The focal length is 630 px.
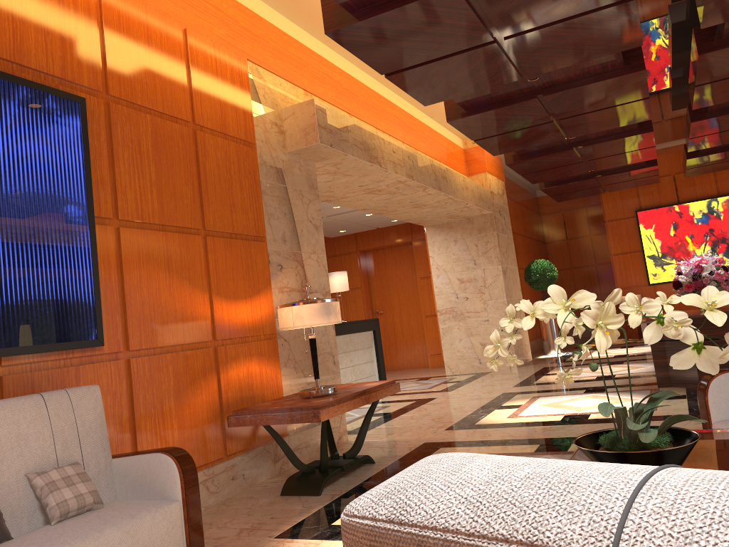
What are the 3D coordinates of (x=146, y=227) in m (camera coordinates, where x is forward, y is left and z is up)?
(4.08, 1.41, 0.13)

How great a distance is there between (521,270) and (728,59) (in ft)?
26.2

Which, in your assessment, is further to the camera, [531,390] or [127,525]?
[531,390]

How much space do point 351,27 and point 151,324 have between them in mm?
2595

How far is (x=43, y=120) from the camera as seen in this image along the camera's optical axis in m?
3.43

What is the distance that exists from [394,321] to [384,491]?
44.1ft

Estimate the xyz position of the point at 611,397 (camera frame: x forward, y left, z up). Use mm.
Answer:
(6577, -2572, -1551)

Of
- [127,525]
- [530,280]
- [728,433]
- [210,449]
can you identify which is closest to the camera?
[728,433]

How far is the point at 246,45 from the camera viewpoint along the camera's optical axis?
5.53 m

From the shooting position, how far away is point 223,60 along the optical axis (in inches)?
202

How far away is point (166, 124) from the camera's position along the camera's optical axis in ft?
14.4

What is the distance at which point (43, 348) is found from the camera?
3.20 meters

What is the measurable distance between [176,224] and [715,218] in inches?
513

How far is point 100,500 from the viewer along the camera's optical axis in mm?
2823

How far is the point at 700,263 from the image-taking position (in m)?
6.81

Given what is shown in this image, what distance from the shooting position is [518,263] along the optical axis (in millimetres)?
13945

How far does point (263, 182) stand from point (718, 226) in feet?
39.2

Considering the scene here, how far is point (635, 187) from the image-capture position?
14.6 m

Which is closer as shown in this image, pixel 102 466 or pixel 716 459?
pixel 716 459

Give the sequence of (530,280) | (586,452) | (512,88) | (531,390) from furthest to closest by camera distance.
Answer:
(530,280)
(531,390)
(512,88)
(586,452)

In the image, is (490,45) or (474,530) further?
(490,45)

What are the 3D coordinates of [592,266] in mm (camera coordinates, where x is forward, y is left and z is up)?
(16994, -6147, -478)

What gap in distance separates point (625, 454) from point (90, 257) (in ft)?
9.75
